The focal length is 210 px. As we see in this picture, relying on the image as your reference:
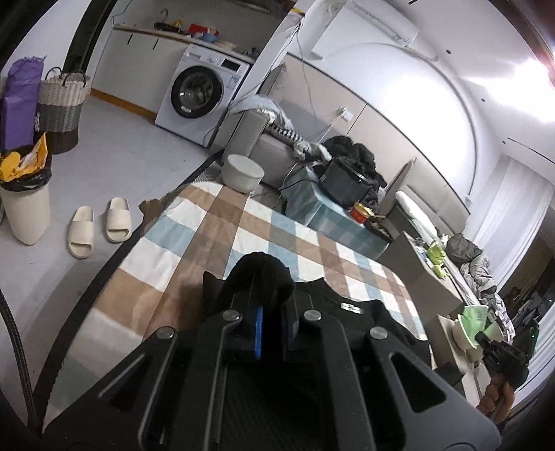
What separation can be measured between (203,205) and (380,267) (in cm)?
59.2

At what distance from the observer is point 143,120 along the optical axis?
1884 millimetres

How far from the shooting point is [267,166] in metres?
1.827

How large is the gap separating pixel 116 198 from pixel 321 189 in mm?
1233

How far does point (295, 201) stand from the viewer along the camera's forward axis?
1.461m

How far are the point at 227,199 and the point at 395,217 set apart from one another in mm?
2632

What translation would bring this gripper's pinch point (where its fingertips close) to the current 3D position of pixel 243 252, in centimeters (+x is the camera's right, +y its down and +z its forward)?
(-5.2, 2.6, 26.6)

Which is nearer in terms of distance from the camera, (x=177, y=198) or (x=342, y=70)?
(x=177, y=198)

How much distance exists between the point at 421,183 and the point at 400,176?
0.407 m

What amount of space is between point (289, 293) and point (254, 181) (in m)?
1.476

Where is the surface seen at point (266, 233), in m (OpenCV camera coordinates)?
(-0.009, 0.032, 0.482)

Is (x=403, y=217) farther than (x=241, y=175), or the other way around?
(x=403, y=217)

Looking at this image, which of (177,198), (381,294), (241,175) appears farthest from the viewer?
(241,175)

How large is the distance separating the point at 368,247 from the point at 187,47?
7.928ft

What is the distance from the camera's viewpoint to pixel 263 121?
164.8 centimetres

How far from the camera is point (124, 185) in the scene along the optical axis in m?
1.068

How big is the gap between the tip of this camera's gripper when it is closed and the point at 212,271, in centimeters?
21.9

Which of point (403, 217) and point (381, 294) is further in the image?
point (403, 217)

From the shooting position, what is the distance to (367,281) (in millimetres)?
544

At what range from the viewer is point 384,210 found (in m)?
2.661

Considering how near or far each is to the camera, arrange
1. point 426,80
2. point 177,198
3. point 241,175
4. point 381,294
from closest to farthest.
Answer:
point 177,198
point 381,294
point 241,175
point 426,80

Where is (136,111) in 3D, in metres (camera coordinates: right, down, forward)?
(-1.589, -1.272, 1.924)

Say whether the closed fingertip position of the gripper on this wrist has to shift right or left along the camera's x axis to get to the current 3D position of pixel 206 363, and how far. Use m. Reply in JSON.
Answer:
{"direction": "left", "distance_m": 0.020}

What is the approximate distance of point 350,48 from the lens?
1859 millimetres

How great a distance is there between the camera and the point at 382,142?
93.11 inches

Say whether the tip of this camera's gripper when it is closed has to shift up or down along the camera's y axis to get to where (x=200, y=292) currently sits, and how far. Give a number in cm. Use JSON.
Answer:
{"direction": "down", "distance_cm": 6.9}

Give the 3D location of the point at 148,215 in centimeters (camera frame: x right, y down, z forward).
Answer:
(-28.6, -1.1, 44.6)
